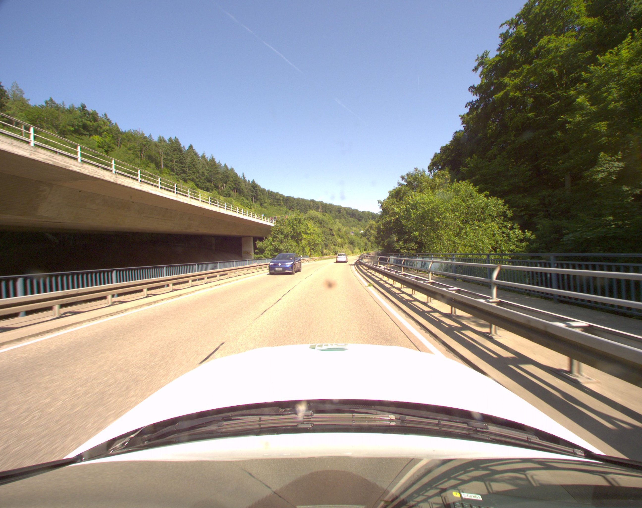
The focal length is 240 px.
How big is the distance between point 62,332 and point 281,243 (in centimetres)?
3121

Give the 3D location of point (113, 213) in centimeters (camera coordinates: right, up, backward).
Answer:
(-1946, 357, -2203)

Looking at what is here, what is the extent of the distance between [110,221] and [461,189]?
95.7 ft

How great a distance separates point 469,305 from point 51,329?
807cm

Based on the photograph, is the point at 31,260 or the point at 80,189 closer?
the point at 80,189

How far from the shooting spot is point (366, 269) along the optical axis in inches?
744

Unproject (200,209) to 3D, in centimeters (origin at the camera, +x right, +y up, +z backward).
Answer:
(-1609, 552, -3095)

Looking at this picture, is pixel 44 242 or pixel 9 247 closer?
pixel 9 247

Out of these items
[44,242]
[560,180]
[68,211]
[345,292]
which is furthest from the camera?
[44,242]

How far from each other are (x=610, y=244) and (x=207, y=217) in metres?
41.9

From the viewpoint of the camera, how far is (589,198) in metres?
20.1

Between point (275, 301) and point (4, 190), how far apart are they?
776 inches

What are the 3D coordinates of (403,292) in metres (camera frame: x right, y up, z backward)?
(2.71, -1.37, -8.38)

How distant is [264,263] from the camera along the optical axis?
2119cm

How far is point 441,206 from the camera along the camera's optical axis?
15.3m

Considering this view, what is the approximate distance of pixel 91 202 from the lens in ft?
64.7

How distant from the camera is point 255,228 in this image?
6167 centimetres

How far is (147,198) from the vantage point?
23.0 m

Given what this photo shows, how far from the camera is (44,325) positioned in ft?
16.3

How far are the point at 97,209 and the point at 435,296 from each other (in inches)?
1059

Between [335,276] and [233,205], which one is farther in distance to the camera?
[233,205]

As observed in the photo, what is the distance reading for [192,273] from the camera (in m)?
10.7

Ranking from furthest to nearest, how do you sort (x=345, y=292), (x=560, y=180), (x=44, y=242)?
(x=44, y=242)
(x=560, y=180)
(x=345, y=292)
